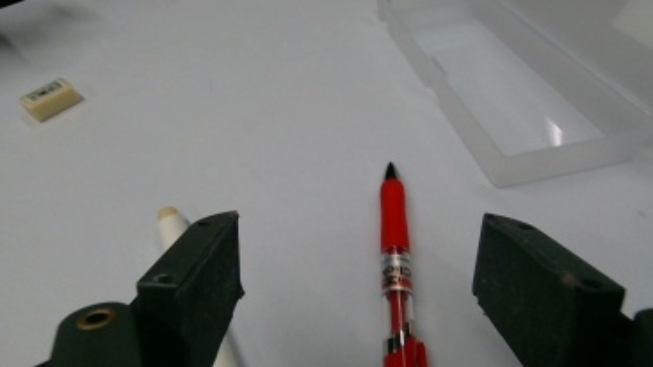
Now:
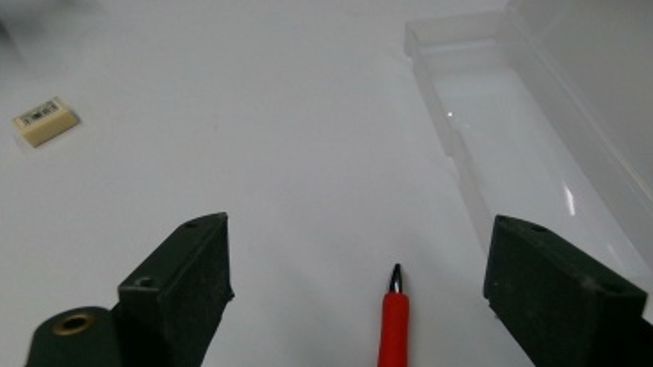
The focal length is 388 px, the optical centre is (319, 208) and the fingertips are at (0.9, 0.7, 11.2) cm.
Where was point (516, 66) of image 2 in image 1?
[480, 17]
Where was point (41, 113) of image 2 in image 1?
[47, 91]
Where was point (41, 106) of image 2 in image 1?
[47, 85]
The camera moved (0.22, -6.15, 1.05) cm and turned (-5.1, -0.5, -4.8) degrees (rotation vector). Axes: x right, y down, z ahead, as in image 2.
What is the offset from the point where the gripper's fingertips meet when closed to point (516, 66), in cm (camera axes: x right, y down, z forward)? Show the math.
Same point in image 1: (480, 17)
Lens distortion: small
Corrected for the turn = (480, 17) rotated by (5.1, 0.5, 4.8) degrees = (510, -13)
Shift in y = -13 - 66 = -79 px
Pixels from centre = -13 - 208 = -221 px
Depth = (focal length * move down - pixels from centre * move ahead) / shift = (388 * (-6.15) - (-221) * 1.05) / (-79) = (-2386.2 - (-232.05)) / (-79) = -2154.15 / (-79) = 27.3 cm
Right of the camera = (x - centre x) * depth / focal length = (516 - 319) * 27.3 / 388 = 13.9 cm
Down from the camera = (y - centre y) * depth / focal length = (66 - 208) * 27.3 / 388 = -10.0 cm
Offset = (right, down, depth) - fingertips = (13.9, -10.0, 27.3) - (0.9, 0.7, 11.2) = (13.0, -10.7, 16.1) cm
Between the fingers? no
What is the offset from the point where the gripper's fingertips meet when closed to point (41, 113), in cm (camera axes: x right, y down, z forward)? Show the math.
Same point in image 1: (47, 91)
Lens distortion: small
Corrected for the turn = (47, 91) rotated by (5.1, 0.5, 4.8) degrees = (55, 30)
Shift in y = 30 - 113 = -83 px
Pixels from centre = 30 - 208 = -178 px
Depth = (focal length * move down - pixels from centre * move ahead) / shift = (388 * (-6.15) - (-178) * 1.05) / (-83) = (-2386.2 - (-186.9)) / (-83) = -2199.3 / (-83) = 26.5 cm
Right of the camera ≈ -19.2 cm
Down from the camera ≈ -6.6 cm
Offset = (right, down, depth) - fingertips = (-19.2, -6.6, 26.5) - (0.9, 0.7, 11.2) = (-20.1, -7.3, 15.3) cm
Between the fingers? no
